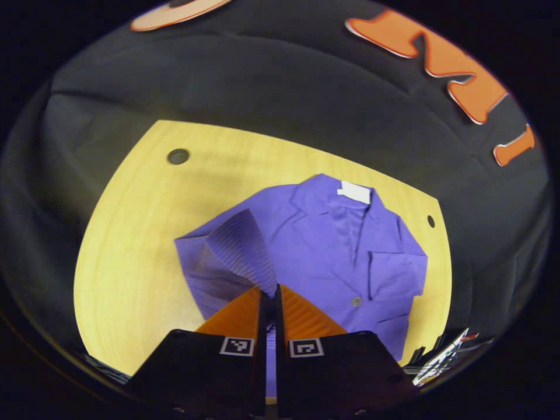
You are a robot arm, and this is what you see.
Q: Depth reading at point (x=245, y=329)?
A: 0.079 m
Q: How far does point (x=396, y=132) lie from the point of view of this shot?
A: 0.357 m
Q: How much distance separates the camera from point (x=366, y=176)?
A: 0.556 m
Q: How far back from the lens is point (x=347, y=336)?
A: 0.064 m
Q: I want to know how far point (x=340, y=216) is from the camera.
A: 0.439 m
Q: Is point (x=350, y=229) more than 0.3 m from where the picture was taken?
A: yes
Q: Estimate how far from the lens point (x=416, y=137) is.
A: 0.350 m
